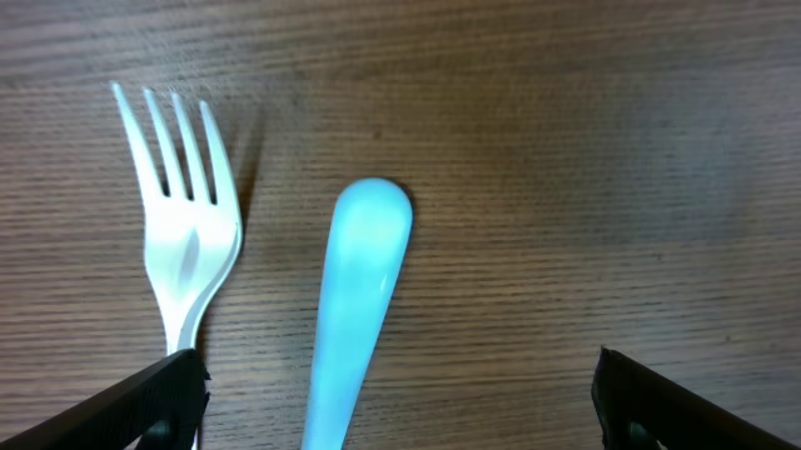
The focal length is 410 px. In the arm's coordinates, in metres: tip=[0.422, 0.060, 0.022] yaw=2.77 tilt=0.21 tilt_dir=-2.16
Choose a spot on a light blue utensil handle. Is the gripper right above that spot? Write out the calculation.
Light blue utensil handle: pixel (371, 223)
Where the gripper would land: (393, 308)
Gap right in the picture ≈ -0.007 m
Gap up in the picture ≈ 0.028 m
Picture right, in the arm's axes = (cos(yaw), sin(yaw)) = (cos(2.77), sin(2.77)) = (-0.932, 0.363)
Picture up, in the arm's axes = (-sin(yaw), cos(yaw)) = (-0.363, -0.932)
Move = gap right * picture right + gap up * picture up = -0.007 * (-0.932, 0.363) + 0.028 * (-0.363, -0.932) = (-0.004, -0.029) m
New position = tip + move = (0.422, 0.060) + (-0.004, -0.029) = (0.418, 0.031) m
Length of the move = sqrt((-0.004)^2 + (-0.029)^2) = 0.029 m
Lined up (within 0.02 m)? 0.029 >= 0.02, so no
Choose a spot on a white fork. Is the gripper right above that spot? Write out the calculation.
White fork: pixel (193, 226)
Where the gripper would land: (393, 308)
Gap right in the picture ≈ -0.059 m
Gap up in the picture ≈ 0.027 m
Picture right, in the arm's axes = (cos(yaw), sin(yaw)) = (cos(2.77), sin(2.77)) = (-0.932, 0.363)
Picture up, in the arm's axes = (-sin(yaw), cos(yaw)) = (-0.363, -0.932)
Move = gap right * picture right + gap up * picture up = -0.059 * (-0.932, 0.363) + 0.027 * (-0.363, -0.932) = (0.045, -0.047) m
New position = tip + move = (0.422, 0.060) + (0.045, -0.047) = (0.467, 0.013) m
Length of the move = sqrt(0.045^2 + (-0.047)^2) = 0.065 m
Lined up (within 0.02 m)? 0.065 >= 0.02, so no
